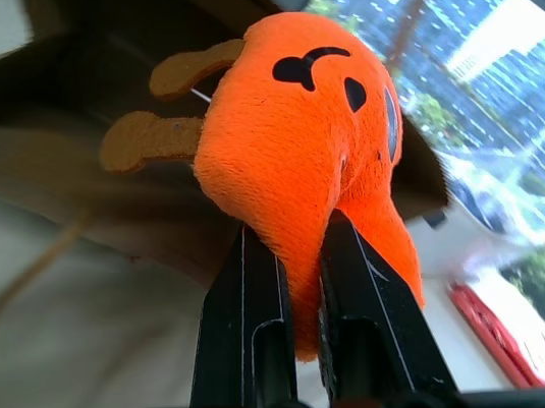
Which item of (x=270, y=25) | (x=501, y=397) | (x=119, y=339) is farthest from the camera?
(x=119, y=339)

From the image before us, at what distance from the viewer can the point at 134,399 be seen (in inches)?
6.10

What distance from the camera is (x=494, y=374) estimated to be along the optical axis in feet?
1.298

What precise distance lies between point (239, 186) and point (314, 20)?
0.078 meters

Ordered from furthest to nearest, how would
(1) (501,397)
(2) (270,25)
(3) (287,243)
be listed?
(2) (270,25), (3) (287,243), (1) (501,397)

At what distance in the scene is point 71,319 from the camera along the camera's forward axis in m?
0.156

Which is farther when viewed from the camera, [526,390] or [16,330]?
[16,330]

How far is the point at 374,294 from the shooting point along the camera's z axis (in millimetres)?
69

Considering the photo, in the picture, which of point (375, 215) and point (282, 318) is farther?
point (375, 215)

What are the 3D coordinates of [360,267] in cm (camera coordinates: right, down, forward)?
(1.5, 1.1, 7.4)

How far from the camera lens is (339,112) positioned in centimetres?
9.5

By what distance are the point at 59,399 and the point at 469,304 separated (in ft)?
1.330

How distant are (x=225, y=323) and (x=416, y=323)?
0.030 metres

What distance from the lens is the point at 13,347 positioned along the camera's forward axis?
135mm

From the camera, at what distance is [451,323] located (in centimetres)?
41.4

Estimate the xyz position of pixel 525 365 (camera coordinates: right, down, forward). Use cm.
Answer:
(24.1, 15.5, 40.5)

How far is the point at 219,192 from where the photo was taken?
0.080m

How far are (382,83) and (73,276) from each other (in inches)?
5.57

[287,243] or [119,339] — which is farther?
[119,339]

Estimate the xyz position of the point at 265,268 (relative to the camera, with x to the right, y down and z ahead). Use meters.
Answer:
(-0.001, 0.011, 0.073)

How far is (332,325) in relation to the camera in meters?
0.070

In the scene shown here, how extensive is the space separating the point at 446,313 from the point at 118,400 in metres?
0.357
